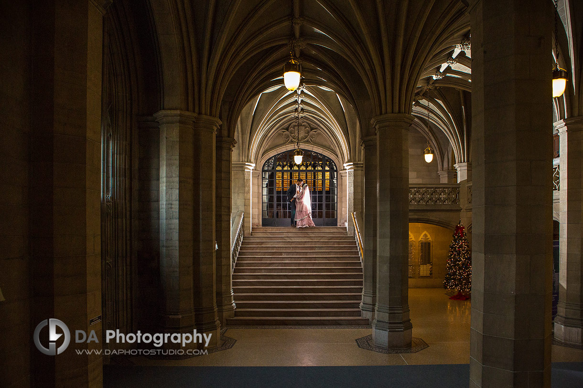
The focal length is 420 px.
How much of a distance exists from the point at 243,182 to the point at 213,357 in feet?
37.2

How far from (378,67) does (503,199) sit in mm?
6071

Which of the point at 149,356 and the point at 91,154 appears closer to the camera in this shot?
the point at 91,154

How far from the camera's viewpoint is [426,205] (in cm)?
1669

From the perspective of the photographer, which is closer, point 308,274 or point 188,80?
point 188,80

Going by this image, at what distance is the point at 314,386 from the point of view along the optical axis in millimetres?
6883

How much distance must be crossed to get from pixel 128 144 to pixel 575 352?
10.4m

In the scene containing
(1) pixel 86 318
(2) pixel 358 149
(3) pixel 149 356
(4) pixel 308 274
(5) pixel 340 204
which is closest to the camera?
(1) pixel 86 318

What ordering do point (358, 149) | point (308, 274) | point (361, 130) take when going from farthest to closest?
1. point (358, 149)
2. point (308, 274)
3. point (361, 130)

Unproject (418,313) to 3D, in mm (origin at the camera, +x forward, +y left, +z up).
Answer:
(13180, -4020, -3785)

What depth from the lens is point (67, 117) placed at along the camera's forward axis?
3916 mm

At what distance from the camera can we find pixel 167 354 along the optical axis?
850 centimetres

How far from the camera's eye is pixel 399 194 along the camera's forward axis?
925 centimetres

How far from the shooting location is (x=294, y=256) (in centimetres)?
1578

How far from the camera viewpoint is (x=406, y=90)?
9570 mm

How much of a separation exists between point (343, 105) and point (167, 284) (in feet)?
37.2

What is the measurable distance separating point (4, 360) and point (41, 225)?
3.89ft

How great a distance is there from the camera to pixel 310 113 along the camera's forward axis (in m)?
20.7

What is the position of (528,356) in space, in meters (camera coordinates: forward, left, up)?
(4.20, -2.39, -1.64)

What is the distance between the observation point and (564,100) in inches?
384

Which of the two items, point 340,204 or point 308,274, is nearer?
point 308,274

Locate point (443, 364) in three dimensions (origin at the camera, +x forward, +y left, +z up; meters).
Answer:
(8.05, -2.94, -3.31)

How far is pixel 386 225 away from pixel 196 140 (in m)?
4.58
